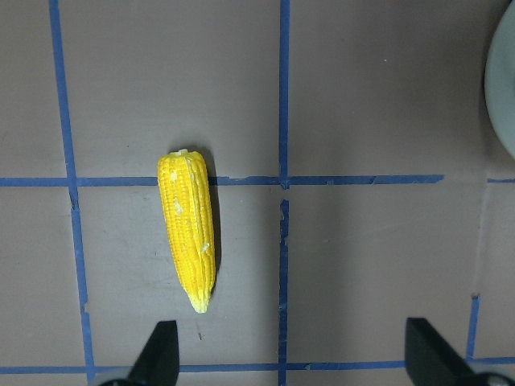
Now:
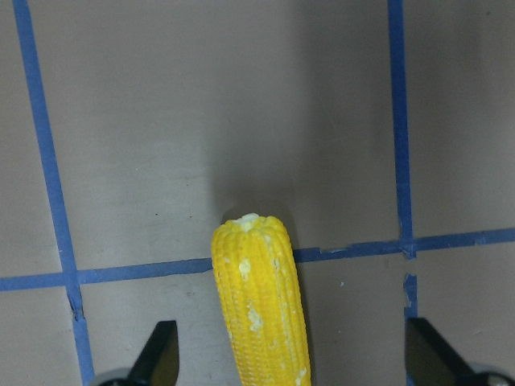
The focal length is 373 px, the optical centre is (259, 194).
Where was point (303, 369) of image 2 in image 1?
[207, 243]
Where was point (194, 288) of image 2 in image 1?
[148, 195]
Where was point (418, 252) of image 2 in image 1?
[290, 186]
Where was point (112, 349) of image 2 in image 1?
[94, 230]
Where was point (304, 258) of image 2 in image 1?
[219, 183]
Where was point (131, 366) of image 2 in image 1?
[106, 242]
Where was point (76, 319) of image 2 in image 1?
[73, 208]
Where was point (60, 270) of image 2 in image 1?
[66, 176]
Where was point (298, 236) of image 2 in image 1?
[216, 168]
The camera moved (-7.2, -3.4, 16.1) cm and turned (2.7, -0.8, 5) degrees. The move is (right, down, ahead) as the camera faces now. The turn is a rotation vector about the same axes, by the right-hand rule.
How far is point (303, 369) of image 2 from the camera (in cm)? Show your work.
Same point in image 1: (207, 243)
Lens distortion: small
With the camera's turn undone = (207, 243) rotated by (-2.7, 0.8, -5) degrees = (217, 265)
Disparity in y = 265 - 369 = -104 px
Pixels from centre = 265 - 194 = 71 px
Depth = (focal length × move down - pixels from centre × move ahead) / disparity = (373 × (-3.4) - 71 × 16.1) / (-104) = (-1268.2 - 1143.1) / (-104) = -2411.3 / (-104) = 23.2 cm
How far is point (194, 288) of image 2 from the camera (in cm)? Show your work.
Same point in image 1: (148, 195)
Lens distortion: small
With the camera's turn undone = (148, 195) rotated by (-2.7, 0.8, -5) degrees = (155, 222)
Disparity in y = 222 - 288 = -66 px
Pixels from centre = 222 - 194 = 28 px
Depth = (focal length × move down - pixels from centre × move ahead) / disparity = (373 × (-3.4) - 28 × 16.1) / (-66) = (-1268.2 - 450.8) / (-66) = -1719 / (-66) = 26.0 cm
